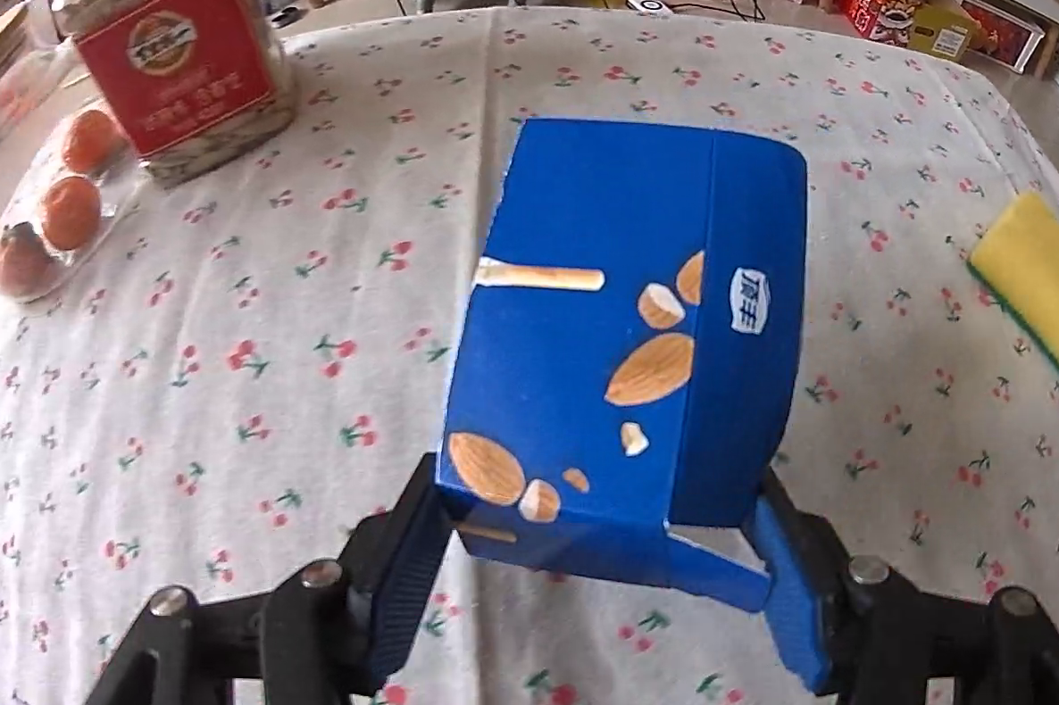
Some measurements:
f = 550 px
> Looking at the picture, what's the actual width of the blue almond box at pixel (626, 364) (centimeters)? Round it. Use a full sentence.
The real-world width of the blue almond box at pixel (626, 364) is close to 7 cm.
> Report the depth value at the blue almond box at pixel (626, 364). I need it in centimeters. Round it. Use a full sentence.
The range from the camera to the blue almond box at pixel (626, 364) is 10 cm.
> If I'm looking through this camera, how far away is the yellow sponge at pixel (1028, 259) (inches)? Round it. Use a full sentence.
Along the camera's viewing axis, the yellow sponge at pixel (1028, 259) is 7 in out.
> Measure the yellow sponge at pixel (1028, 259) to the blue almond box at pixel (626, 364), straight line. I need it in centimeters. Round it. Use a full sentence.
The Euclidean distance from the yellow sponge at pixel (1028, 259) to the blue almond box at pixel (626, 364) measures 21 cm.
